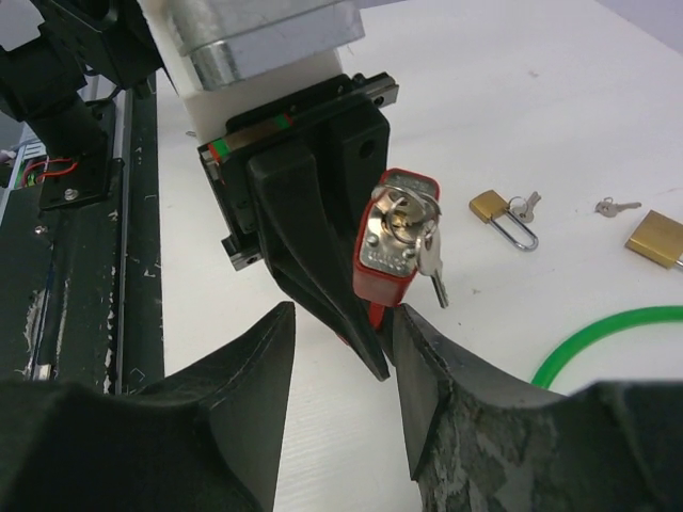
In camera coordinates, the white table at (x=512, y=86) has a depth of 21.1 in.
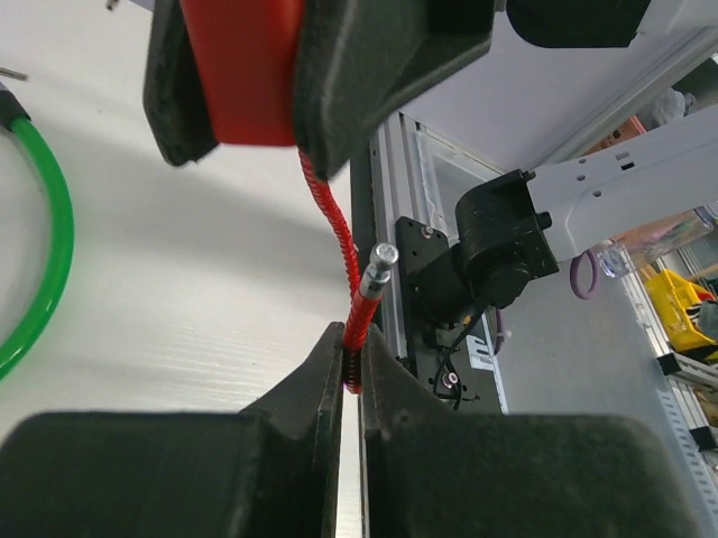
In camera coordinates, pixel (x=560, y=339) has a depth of 21.6 in.
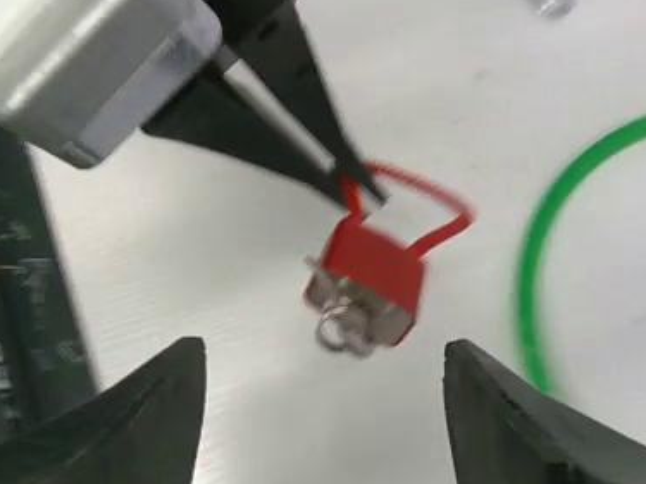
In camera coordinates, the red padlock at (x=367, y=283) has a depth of 7.8 in.
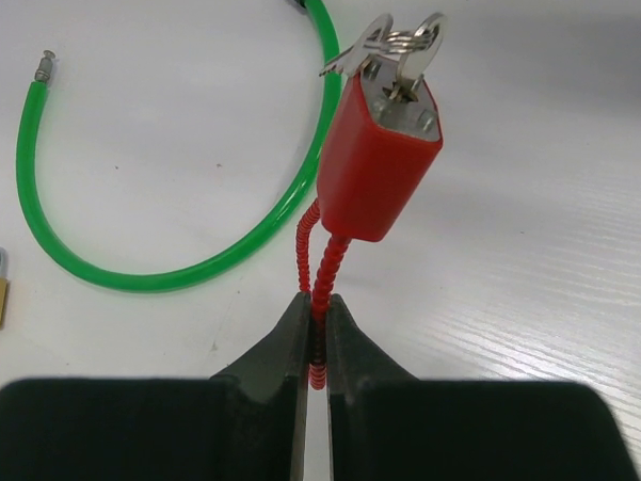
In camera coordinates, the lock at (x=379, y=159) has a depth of 3.1 in.
